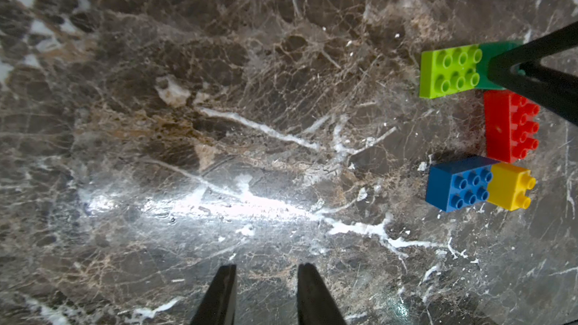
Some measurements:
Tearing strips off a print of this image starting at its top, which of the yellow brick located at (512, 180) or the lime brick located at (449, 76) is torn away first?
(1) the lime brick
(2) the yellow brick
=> 1
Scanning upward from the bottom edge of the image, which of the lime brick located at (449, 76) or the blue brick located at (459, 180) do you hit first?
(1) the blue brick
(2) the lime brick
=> 1
